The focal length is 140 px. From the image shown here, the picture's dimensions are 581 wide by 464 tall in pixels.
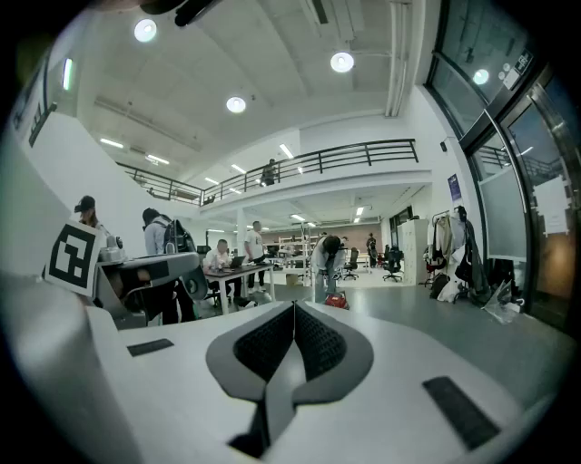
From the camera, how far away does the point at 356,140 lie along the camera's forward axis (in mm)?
3294

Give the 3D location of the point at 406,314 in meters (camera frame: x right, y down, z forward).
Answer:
(1.591, 1.148, 1.495)

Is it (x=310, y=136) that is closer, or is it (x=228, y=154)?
(x=310, y=136)

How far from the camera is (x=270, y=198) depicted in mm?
3913

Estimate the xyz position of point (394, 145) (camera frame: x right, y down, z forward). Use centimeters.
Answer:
(267.9, -245.1, 285.9)

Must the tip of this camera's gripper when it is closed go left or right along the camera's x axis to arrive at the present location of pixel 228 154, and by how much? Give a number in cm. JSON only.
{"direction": "left", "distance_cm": 294.2}

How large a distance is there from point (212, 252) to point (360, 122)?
5219 mm

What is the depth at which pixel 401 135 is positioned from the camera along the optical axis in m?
2.771

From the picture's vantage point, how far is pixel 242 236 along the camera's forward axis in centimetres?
428.9

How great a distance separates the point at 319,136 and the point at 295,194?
2.153 metres

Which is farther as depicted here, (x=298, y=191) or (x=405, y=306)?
(x=298, y=191)

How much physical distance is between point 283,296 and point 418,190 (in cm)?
463.9

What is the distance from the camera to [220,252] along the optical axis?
2.375m

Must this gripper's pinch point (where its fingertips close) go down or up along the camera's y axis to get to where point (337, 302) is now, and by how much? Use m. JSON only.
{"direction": "down", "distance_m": 0.718}

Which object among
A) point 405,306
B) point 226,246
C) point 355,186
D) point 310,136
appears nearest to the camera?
point 405,306

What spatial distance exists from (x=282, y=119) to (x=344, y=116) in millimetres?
2039

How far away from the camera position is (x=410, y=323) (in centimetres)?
127.9

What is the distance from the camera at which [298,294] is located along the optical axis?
2.882 metres

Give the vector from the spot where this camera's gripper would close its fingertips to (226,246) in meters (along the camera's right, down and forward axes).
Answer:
(-1.306, 0.167, 2.338)

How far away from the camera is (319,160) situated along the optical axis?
142.78 inches

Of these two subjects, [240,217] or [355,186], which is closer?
[355,186]

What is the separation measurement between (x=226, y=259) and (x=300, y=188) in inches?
99.36

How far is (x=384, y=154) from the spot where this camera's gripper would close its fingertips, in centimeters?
432.5

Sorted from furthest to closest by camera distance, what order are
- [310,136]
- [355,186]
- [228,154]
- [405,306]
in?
[228,154]
[310,136]
[355,186]
[405,306]

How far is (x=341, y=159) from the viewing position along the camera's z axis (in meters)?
3.405

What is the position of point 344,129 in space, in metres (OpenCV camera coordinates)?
(1.486, -3.247, 3.446)

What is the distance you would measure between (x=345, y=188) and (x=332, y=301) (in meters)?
2.640
